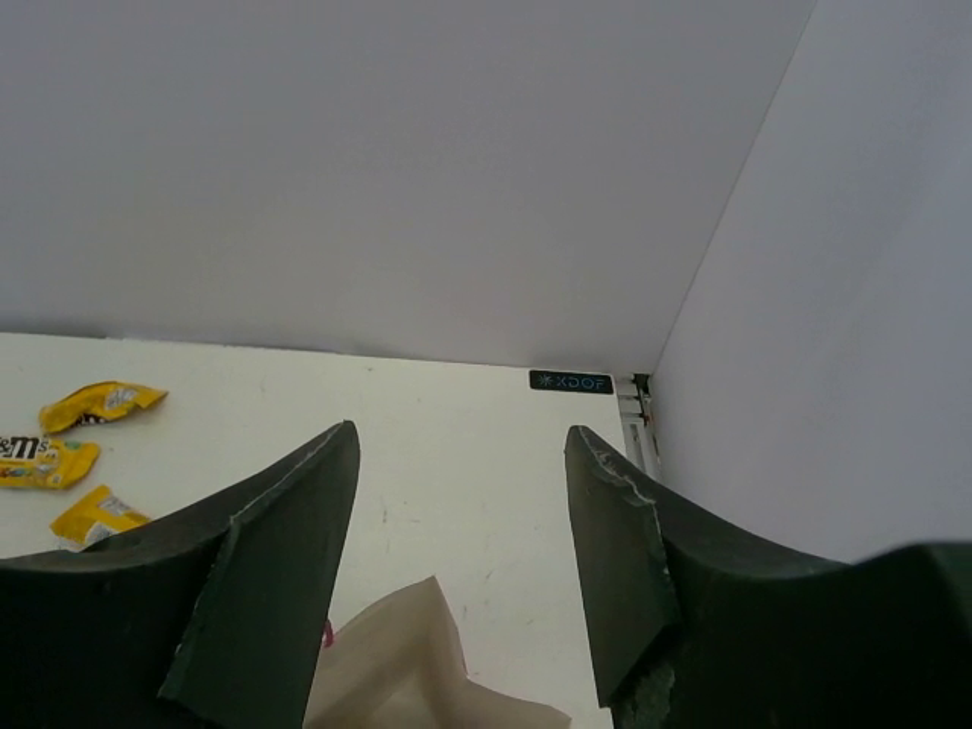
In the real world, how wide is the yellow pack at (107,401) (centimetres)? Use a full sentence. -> From the image, the width of the yellow pack at (107,401) is estimated at 4.6 centimetres.
